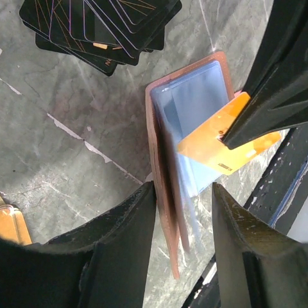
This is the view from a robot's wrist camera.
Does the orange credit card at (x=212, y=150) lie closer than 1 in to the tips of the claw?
no
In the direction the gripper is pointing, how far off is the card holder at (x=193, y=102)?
8.8 cm
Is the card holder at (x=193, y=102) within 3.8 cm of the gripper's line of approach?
yes
